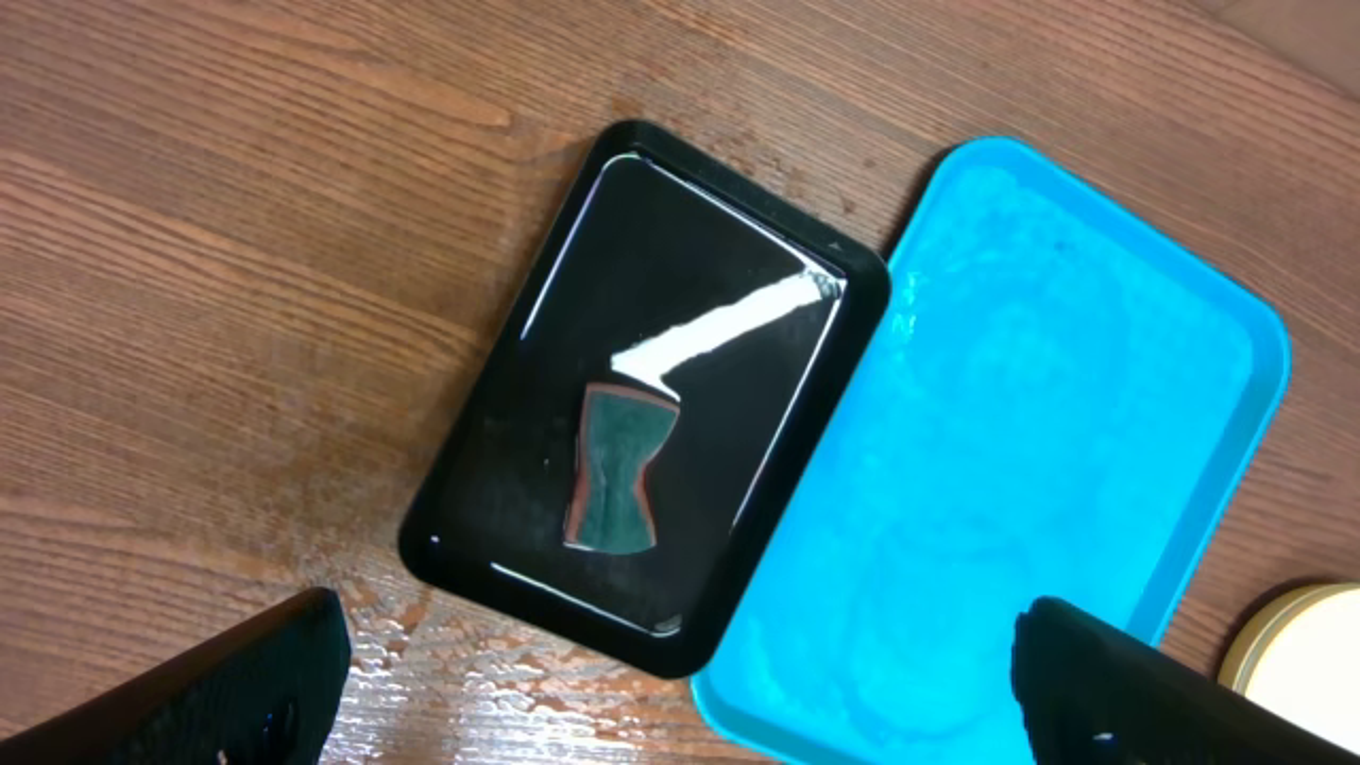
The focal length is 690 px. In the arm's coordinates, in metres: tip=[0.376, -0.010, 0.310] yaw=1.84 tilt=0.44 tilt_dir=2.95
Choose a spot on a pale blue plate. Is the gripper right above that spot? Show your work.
Pale blue plate: pixel (1065, 392)
Going straight down, the gripper lands at: (571, 408)
Gap right in the image ≈ 0.328 m
Gap up in the image ≈ 0.008 m
Image right, in the arm's axes = (cos(yaw), sin(yaw)) = (cos(1.84), sin(1.84)) = (-0.266, 0.964)
Image up, in the arm's axes = (-sin(yaw), cos(yaw)) = (-0.964, -0.266)
Move = gap right × image right + gap up × image up = 0.328 × (-0.266, 0.964) + 0.008 × (-0.964, -0.266) = (-0.095, 0.314) m
Goal = tip + move = (0.376, -0.010) + (-0.095, 0.314) = (0.281, 0.304) m
Distance to move = √((-0.095)² + 0.314²) = 0.328 m
Lined up (within 0.02 m)? 0.328 ≥ 0.02, so no
